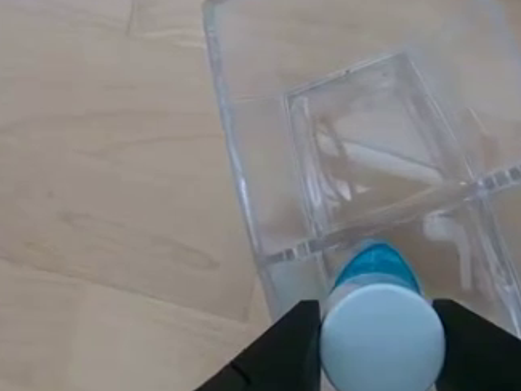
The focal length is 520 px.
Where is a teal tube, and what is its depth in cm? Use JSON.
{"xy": [380, 334], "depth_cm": 8.9}
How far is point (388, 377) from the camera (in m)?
0.089
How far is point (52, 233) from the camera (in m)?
0.183
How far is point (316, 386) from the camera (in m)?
0.090
